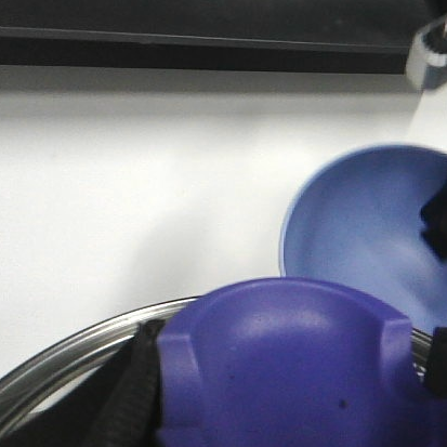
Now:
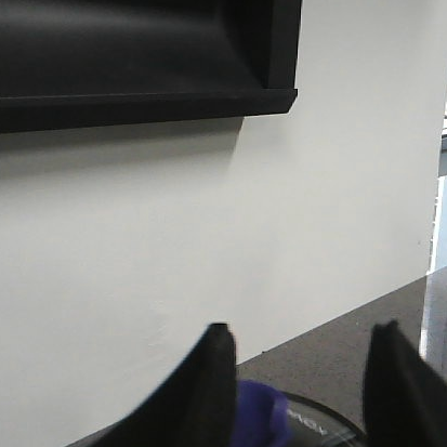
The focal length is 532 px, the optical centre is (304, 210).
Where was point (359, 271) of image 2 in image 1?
out of view
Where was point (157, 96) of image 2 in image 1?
[358, 48]
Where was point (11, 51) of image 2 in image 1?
[247, 2]
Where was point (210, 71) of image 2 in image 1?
[405, 30]
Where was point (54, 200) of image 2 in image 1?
[260, 139]
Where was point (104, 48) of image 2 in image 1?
[318, 4]
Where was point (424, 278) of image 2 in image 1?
out of view
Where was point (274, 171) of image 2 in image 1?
out of view
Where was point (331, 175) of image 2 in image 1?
out of view
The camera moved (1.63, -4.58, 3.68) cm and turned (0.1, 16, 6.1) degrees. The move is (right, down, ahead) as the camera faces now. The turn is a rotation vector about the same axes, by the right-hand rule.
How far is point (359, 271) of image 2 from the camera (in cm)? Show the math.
Match in image 1: out of view, so can't triangulate
Estimated depth ≈ 74.0 cm
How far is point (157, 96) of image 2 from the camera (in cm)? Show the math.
Match in image 1: (358, 48)
Lens distortion: small
Corrected for the turn = (358, 48) rotated by (-0.1, -16, -6.1) degrees = (191, 50)
Disparity in y = 50 − 96 = -46 px
Pixels from centre = 50 − 210 = -160 px
Depth = (focal length × move down − pixels from centre × move ahead) / disparity = (532 × (-4.58) − (-160) × 3.68) / (-46) = (-2436.56 − (-588.8)) / (-46) = -1847.76 / (-46) = 40.2 cm
